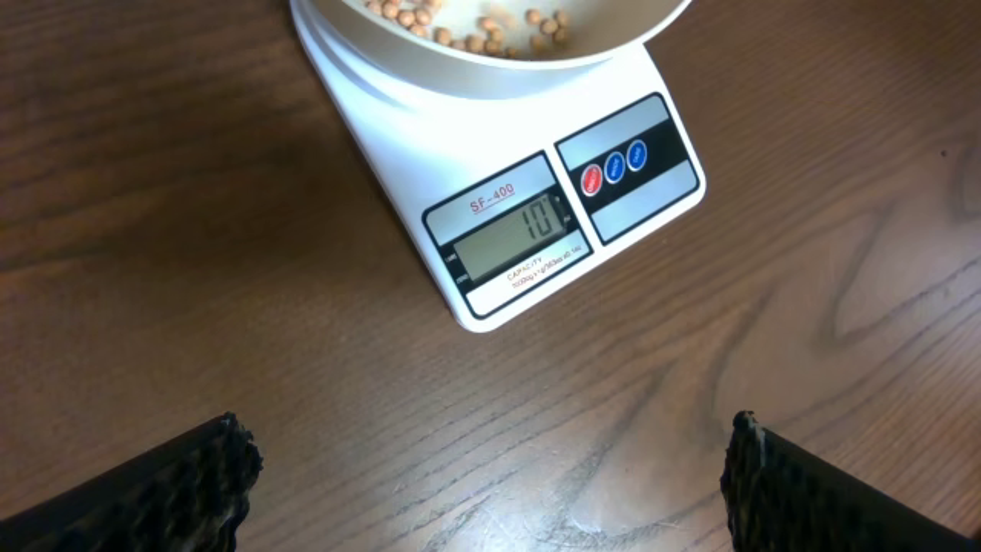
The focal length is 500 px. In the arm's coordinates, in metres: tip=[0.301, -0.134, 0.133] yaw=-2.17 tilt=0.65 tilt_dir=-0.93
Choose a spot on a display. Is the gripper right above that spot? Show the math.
Display: at (529, 227)
Where the gripper would land: (420, 393)
Error right in the image ≈ 0.046 m
Error up in the image ≈ 0.076 m
Image right, in the arm's axes = (cos(yaw), sin(yaw)) = (cos(-2.17), sin(-2.17)) = (-0.564, -0.826)
Image up, in the arm's axes = (-sin(yaw), cos(yaw)) = (0.826, -0.564)
Move = error right * image right + error up * image up = 0.046 * (-0.564, -0.826) + 0.076 * (0.826, -0.564) = (0.037, -0.081) m
Goal = tip + move = (0.301, -0.134) + (0.037, -0.081) = (0.338, -0.215) m
Distance to move = sqrt(0.037^2 + (-0.081)^2) = 0.089 m
Lined up (within 0.02 m)? 0.089 >= 0.02, so no
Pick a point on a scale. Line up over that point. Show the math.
Scale: at (532, 181)
Where the gripper would land: (420, 393)
Error right in the image ≈ 0.047 m
Error up in the image ≈ 0.098 m
Image right, in the arm's axes = (cos(yaw), sin(yaw)) = (cos(-2.17), sin(-2.17)) = (-0.564, -0.826)
Image up, in the arm's axes = (-sin(yaw), cos(yaw)) = (0.826, -0.564)
Move = error right * image right + error up * image up = 0.047 * (-0.564, -0.826) + 0.098 * (0.826, -0.564) = (0.054, -0.094) m
Goal = tip + move = (0.301, -0.134) + (0.054, -0.094) = (0.355, -0.228) m
Distance to move = sqrt(0.054^2 + (-0.094)^2) = 0.108 m
Lined up before the move (within 0.02 m)? 0.108 >= 0.02, so no
